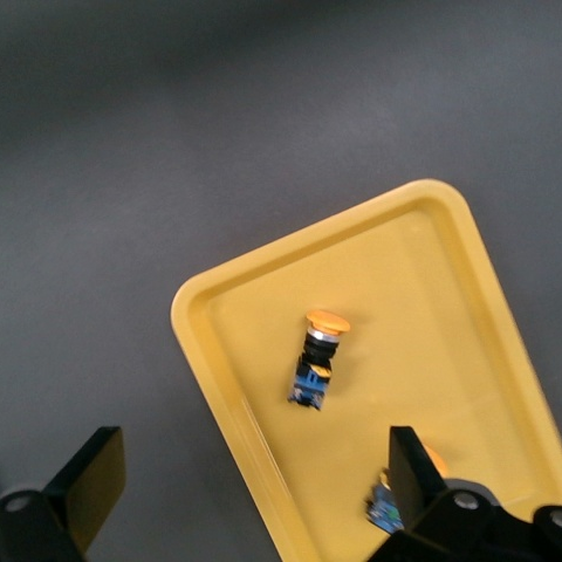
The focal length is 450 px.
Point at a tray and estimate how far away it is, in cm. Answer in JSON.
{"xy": [217, 386], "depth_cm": 39.4}
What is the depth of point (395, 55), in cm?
38.2
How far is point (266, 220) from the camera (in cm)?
40.6
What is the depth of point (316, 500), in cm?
43.1
